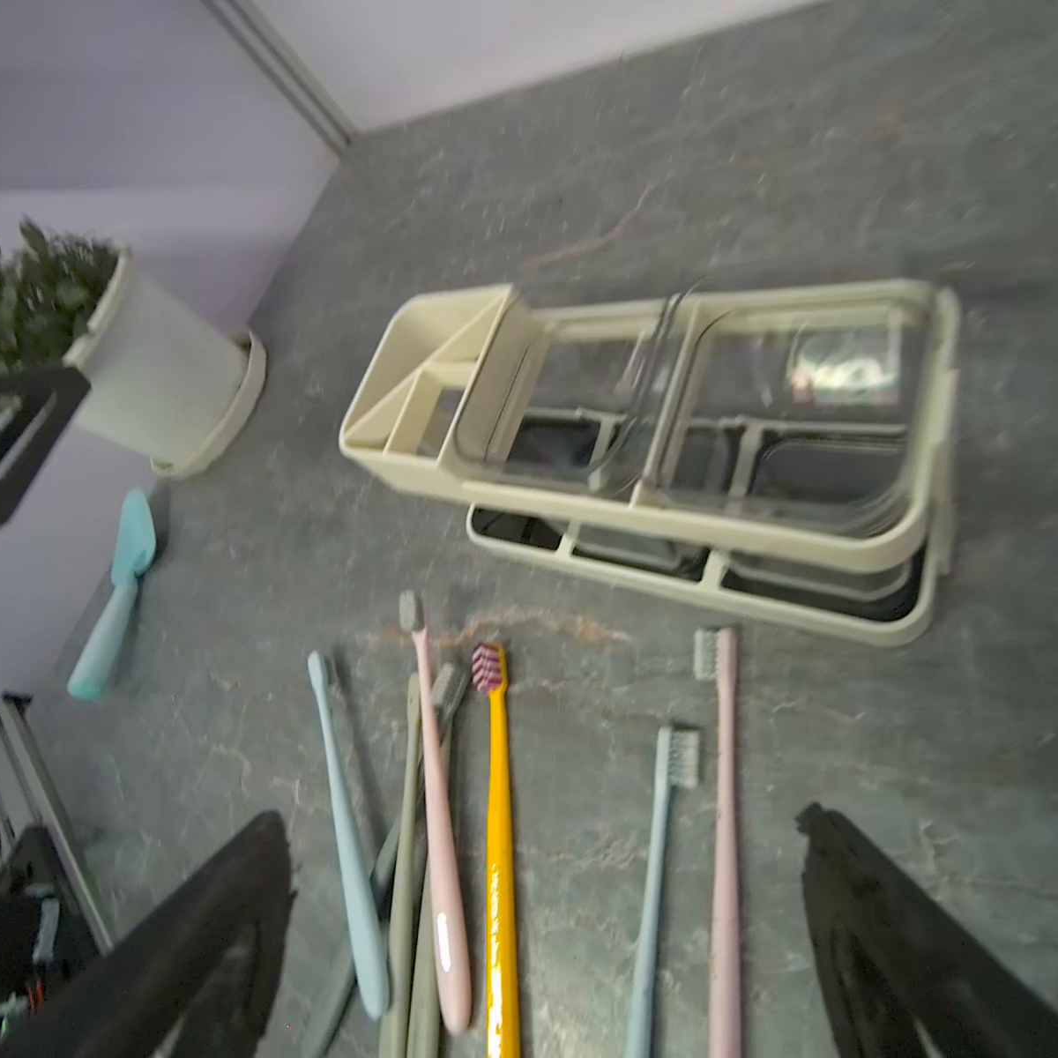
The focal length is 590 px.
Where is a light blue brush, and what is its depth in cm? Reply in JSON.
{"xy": [135, 541], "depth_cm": 58.7}
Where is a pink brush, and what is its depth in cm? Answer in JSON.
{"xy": [717, 641], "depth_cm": 25.4}
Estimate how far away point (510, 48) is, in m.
0.538
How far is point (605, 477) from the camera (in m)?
0.201
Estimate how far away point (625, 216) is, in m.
0.398
